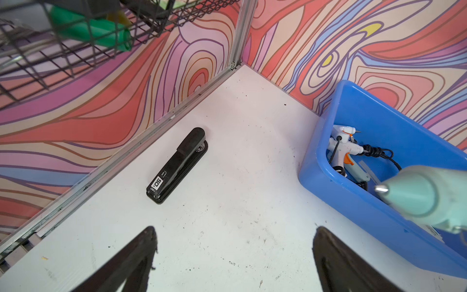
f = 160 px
Prompt: What is the forward (approach-axis) distance from the jaw tips to the black stapler?
A. 281 mm
B. 186 mm
Response: B

Prompt: If the gripper were to line up with the black stapler, would it shift left or right?
A. left
B. right
Response: A

